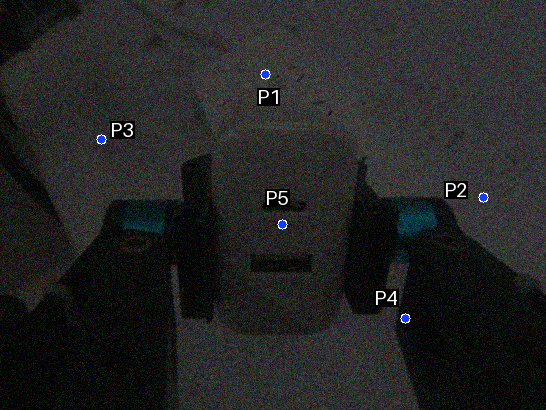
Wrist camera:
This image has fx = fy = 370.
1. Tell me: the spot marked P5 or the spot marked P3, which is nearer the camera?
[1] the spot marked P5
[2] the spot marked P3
[1]
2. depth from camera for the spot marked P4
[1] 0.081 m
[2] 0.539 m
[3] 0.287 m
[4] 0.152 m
[1]
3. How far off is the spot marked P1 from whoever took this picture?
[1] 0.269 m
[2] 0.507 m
[1]
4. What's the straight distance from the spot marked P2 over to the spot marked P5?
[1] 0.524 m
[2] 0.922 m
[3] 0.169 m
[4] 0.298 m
[3]
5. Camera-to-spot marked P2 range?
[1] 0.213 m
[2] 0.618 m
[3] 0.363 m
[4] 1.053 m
[1]
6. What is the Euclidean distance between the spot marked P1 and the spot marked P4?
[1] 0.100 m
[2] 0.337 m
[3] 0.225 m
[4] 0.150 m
[3]
